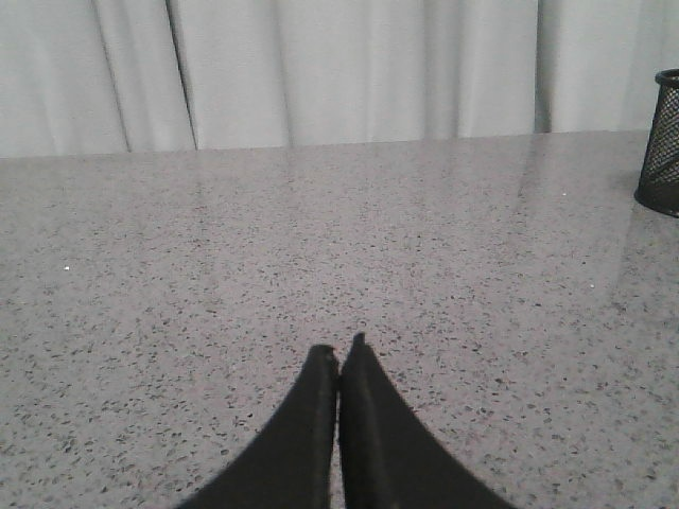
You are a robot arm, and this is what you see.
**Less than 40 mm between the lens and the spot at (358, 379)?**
No.

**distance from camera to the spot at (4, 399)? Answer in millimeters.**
231 mm.

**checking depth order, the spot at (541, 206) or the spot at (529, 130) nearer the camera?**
The spot at (541, 206).

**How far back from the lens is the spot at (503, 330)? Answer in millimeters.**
271 mm.

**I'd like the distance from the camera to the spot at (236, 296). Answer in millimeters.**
305 mm.

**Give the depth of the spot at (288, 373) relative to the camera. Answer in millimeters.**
242 mm.

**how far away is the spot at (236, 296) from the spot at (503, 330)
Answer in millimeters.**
149 mm.

